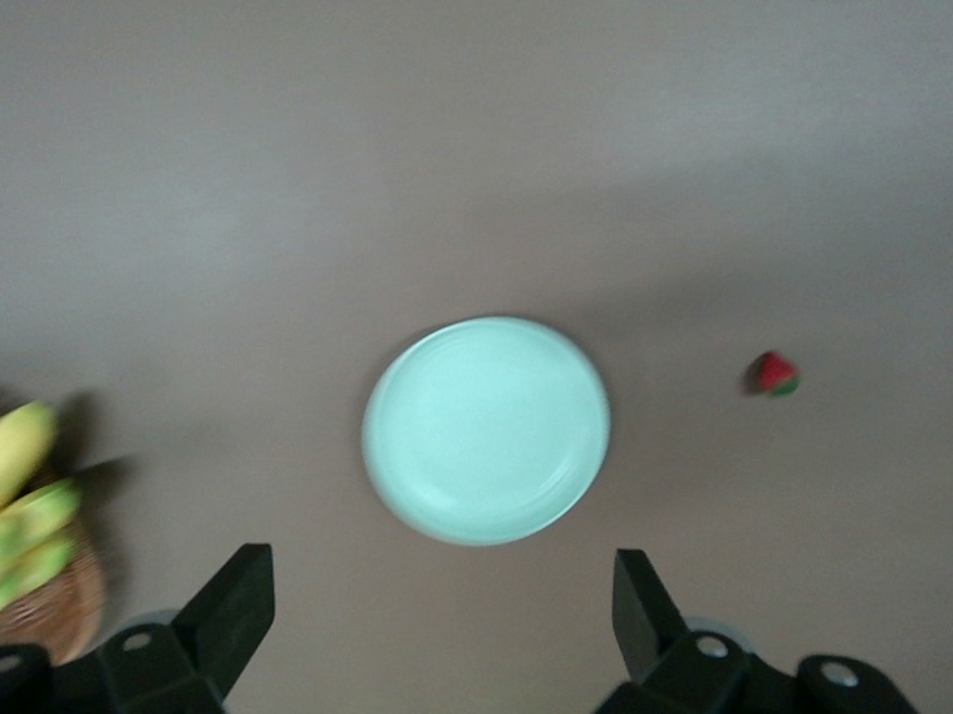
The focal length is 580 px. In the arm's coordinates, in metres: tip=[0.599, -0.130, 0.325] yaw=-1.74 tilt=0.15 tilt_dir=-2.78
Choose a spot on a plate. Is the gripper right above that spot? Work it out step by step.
Plate: at (487, 430)
Going straight down, the gripper lands at: (437, 354)
Error right in the picture ≈ 0.040 m
Error up in the picture ≈ -0.069 m
Picture right, in the arm's axes = (cos(yaw), sin(yaw)) = (cos(-1.74), sin(-1.74)) = (-0.168, -0.986)
Picture up, in the arm's axes = (-sin(yaw), cos(yaw)) = (0.986, -0.168)
Move = error right × picture right + error up × picture up = 0.040 × (-0.168, -0.986) + (-0.069) × (0.986, -0.168) = (-0.075, -0.028) m
Goal = tip + move = (0.599, -0.130) + (-0.075, -0.028) = (0.524, -0.158) m
Distance to move = √((-0.075)² + (-0.028)²) = 0.080 m
Lined up (within 0.02 m)? 0.080 ≥ 0.02, so no
